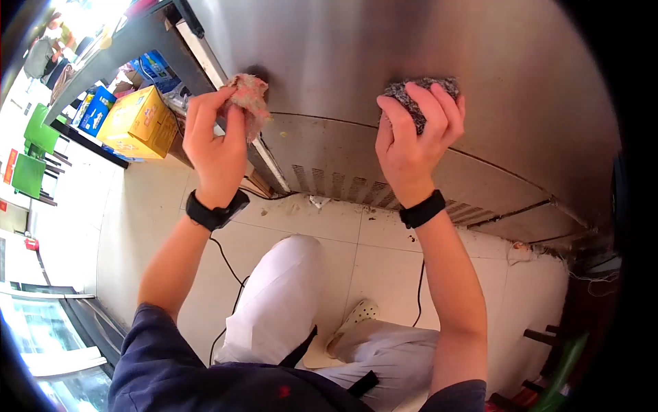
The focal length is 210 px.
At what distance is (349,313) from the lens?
67.1 cm

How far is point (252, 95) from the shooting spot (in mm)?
204

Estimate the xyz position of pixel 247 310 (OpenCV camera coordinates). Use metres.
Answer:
(-0.125, 0.228, 0.397)

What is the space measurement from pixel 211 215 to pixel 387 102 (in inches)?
9.35

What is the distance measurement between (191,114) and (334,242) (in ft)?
2.13

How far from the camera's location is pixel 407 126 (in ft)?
0.55

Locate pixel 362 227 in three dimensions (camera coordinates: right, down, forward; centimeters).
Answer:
(20.1, 8.5, 74.0)

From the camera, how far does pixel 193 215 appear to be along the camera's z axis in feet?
0.80

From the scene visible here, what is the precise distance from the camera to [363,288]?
69.2 centimetres

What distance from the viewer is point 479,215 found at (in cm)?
45.7

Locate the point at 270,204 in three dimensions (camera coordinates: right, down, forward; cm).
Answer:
(-13.8, 0.1, 80.4)

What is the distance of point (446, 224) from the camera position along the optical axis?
23.4 cm

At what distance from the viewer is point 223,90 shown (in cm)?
19.1

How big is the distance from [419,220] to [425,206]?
0.02 m

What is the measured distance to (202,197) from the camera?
245mm
